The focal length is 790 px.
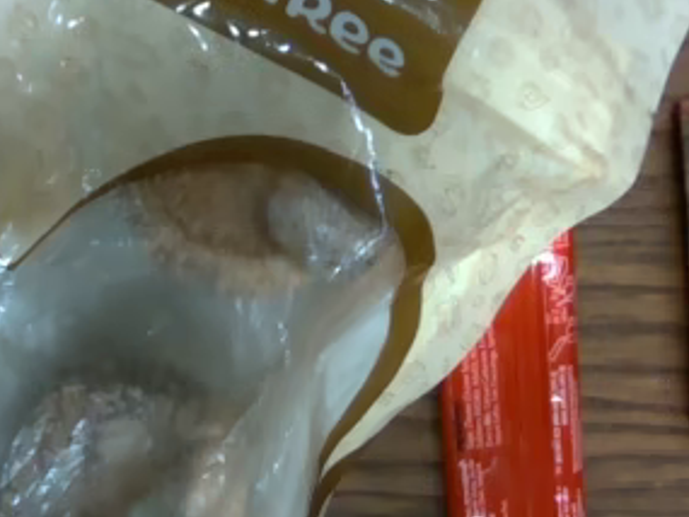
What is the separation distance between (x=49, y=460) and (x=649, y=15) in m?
0.14

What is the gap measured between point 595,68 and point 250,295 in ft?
0.26

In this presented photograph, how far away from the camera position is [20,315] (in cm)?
13.0

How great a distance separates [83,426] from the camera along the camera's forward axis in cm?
13.3

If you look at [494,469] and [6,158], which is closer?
[6,158]

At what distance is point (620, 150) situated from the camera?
157 mm

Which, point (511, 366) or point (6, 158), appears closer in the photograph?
point (6, 158)

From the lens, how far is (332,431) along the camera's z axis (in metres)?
0.15

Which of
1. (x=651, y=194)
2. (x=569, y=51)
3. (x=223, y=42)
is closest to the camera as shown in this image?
(x=223, y=42)

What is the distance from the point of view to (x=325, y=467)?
6.18 inches

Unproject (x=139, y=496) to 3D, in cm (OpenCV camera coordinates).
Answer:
(-3.6, 4.2, 13.5)

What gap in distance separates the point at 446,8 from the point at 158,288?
69 millimetres

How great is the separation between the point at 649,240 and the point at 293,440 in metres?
0.09

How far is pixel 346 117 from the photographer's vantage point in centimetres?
13.1

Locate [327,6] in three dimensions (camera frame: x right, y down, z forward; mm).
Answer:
(-3, -42, 131)

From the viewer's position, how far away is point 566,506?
0.17 meters

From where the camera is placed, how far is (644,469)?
0.600 feet

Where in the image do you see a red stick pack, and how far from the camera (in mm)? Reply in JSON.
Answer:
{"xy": [518, 474], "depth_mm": 165}
